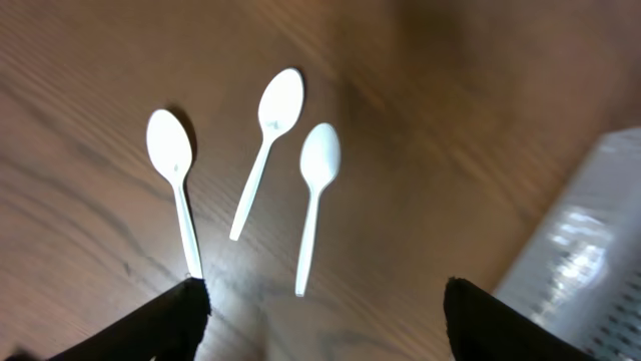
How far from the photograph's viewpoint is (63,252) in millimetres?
300

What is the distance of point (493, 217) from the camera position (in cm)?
33.4

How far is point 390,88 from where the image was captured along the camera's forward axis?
1.046ft

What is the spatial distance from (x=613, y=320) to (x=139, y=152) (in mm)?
495

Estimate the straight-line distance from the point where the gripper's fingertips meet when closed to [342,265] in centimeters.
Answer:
23.3

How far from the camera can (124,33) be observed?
0.969 feet

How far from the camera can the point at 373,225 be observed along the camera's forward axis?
1.059ft

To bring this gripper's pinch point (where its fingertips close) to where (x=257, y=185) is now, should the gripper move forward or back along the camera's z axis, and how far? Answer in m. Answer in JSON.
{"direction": "forward", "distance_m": 0.215}

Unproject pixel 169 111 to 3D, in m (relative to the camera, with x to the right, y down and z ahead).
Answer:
(-0.140, -0.063, 0.295)

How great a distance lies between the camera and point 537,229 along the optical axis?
0.339 meters

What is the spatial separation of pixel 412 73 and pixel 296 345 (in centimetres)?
29.2

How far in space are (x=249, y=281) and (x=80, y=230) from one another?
0.538 feet

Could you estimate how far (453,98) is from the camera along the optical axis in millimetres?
325

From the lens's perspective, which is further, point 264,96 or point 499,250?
point 499,250

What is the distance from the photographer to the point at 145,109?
11.80 inches

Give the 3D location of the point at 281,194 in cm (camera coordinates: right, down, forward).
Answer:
(-4.0, 1.2, 31.4)

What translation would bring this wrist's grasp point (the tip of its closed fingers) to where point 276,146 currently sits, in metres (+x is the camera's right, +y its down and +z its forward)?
(-0.043, -0.066, 0.216)

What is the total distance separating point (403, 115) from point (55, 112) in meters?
0.324

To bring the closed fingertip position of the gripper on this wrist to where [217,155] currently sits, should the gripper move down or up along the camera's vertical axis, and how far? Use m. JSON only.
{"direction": "up", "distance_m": 0.058}

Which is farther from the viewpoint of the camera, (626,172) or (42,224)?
(626,172)

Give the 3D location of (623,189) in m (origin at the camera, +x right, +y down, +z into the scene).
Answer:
(0.315, 0.008, 0.338)

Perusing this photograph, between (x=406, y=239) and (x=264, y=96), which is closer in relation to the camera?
(x=264, y=96)

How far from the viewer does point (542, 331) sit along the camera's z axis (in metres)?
0.062

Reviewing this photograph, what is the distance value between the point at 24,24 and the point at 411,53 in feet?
1.163

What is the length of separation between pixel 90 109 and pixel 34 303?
188 mm
